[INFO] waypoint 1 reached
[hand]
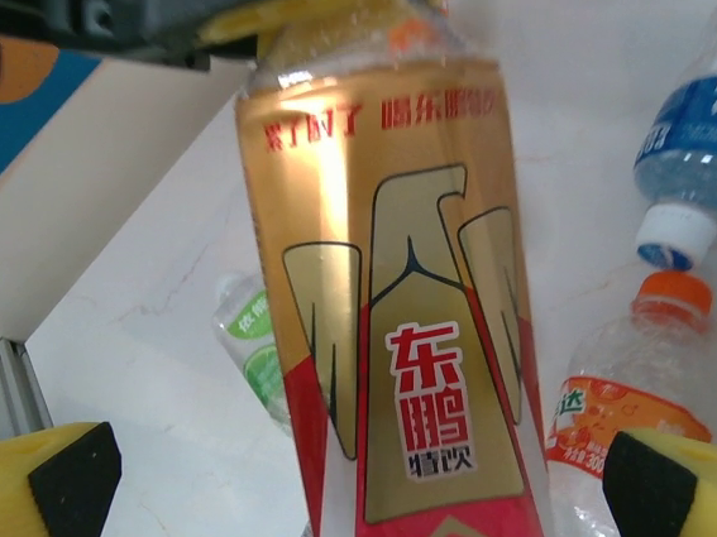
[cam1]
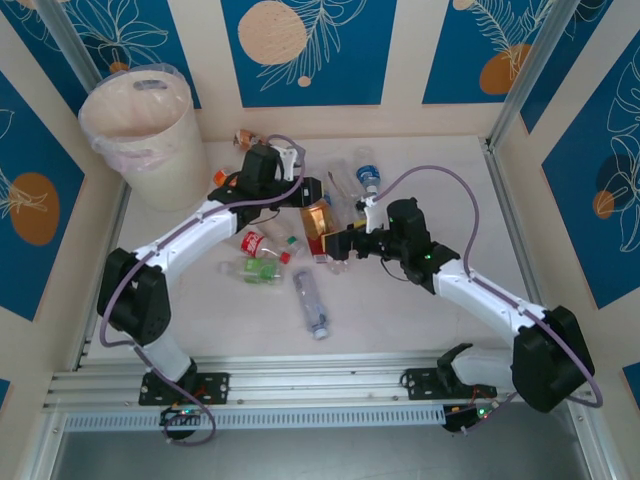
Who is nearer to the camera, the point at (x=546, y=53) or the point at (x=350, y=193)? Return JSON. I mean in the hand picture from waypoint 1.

{"answer": "point at (x=350, y=193)"}

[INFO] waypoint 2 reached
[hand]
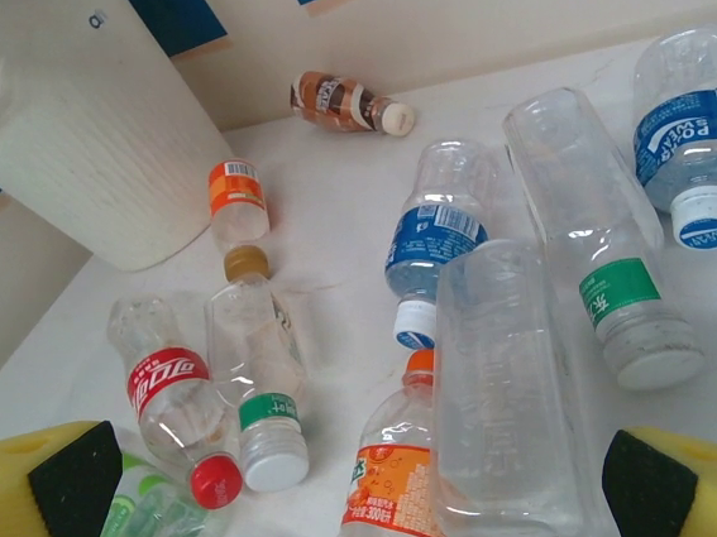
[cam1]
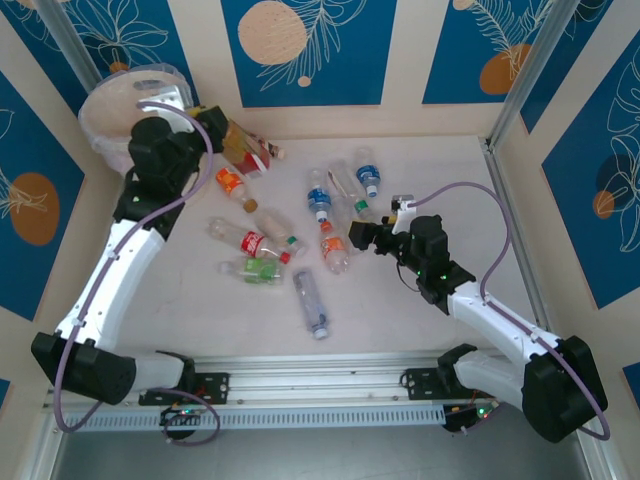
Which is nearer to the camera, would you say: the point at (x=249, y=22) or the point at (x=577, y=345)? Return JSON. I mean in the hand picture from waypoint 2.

{"answer": "point at (x=577, y=345)"}

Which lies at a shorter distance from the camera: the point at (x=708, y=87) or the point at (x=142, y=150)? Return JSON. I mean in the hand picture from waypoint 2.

{"answer": "point at (x=708, y=87)"}

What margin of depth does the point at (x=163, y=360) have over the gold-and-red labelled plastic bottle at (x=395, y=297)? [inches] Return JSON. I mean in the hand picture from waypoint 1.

{"answer_in": 13.5}

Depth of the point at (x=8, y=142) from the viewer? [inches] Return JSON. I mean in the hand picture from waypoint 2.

{"answer_in": 17.9}

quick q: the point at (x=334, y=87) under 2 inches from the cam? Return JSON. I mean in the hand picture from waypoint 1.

{"answer": false}

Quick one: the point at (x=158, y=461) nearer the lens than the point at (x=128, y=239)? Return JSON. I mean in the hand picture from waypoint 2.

{"answer": true}

